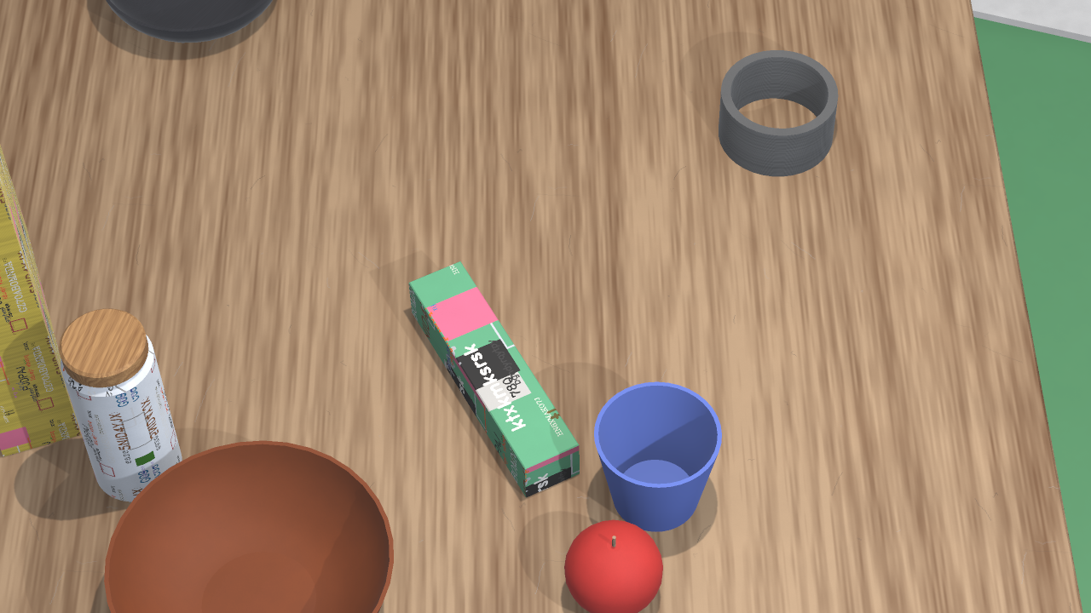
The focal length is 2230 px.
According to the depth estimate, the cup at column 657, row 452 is 5 ft from the camera.
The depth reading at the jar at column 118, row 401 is 5 ft.
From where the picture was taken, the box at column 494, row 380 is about 5 ft away.
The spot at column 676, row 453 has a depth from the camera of 5 ft.
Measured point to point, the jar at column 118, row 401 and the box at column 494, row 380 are 1 ft apart.
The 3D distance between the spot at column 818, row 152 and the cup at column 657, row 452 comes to 1 ft.
